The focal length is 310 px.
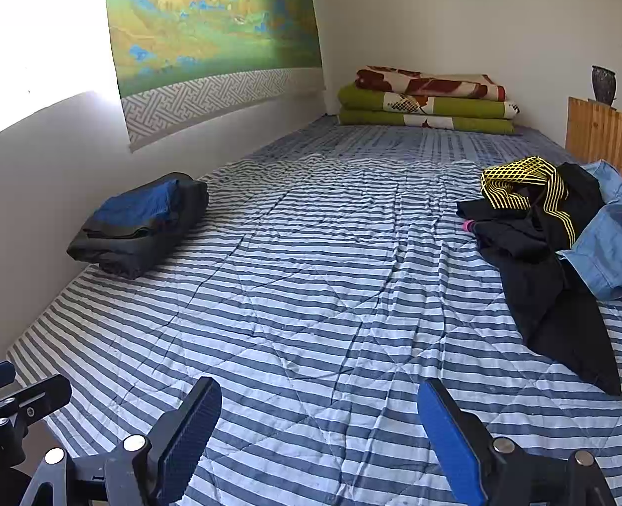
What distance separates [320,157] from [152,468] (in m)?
0.942

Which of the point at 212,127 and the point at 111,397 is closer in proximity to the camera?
the point at 111,397

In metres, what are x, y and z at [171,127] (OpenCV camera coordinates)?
(-0.414, -0.388, 0.798)

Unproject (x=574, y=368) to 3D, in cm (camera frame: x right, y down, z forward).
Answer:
(27.8, 10.7, 21.4)

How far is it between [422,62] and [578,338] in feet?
6.062

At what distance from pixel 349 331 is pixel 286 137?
1300 mm

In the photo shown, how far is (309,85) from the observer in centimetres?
161.6

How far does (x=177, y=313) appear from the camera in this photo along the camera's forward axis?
40.8 cm

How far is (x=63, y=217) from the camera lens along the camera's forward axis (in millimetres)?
546

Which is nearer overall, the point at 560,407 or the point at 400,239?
the point at 560,407

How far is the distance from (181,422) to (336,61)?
211.0 centimetres

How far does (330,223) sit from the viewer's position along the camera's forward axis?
0.558 m

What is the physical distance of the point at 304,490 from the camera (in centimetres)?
18.7

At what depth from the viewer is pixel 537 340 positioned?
0.257 meters

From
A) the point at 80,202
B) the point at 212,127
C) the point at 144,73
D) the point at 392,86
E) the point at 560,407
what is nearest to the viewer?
the point at 560,407

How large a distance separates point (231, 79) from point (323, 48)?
1.033 m

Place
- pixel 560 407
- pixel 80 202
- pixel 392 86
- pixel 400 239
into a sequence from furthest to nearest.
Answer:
pixel 392 86 → pixel 80 202 → pixel 400 239 → pixel 560 407

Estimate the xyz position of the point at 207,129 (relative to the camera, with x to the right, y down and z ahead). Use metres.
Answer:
(-0.356, -0.438, 0.966)

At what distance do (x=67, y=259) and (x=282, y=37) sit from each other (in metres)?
1.374

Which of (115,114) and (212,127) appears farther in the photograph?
(212,127)

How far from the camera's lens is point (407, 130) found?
1.296 metres

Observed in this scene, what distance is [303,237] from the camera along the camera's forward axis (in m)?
0.522

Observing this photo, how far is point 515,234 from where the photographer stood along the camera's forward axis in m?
0.365
